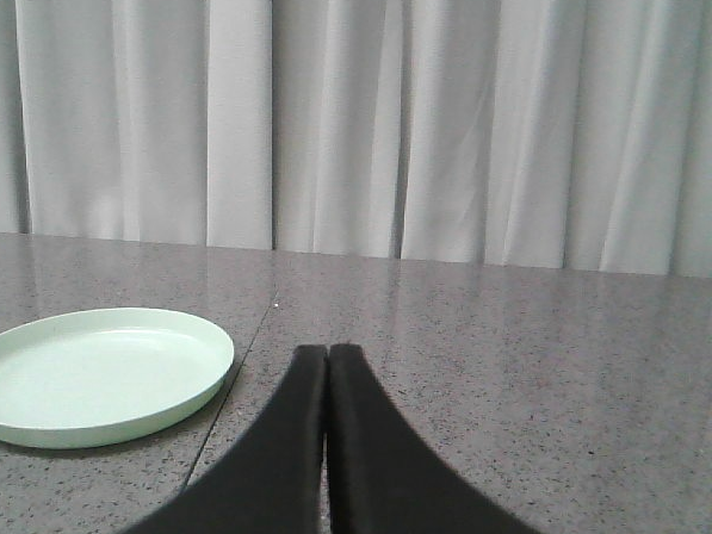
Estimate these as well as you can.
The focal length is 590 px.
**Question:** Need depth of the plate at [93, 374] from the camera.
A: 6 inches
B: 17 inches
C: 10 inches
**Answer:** B

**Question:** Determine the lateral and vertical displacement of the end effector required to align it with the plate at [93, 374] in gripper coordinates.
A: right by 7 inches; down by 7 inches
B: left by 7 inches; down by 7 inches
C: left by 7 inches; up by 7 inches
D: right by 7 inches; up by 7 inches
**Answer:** B

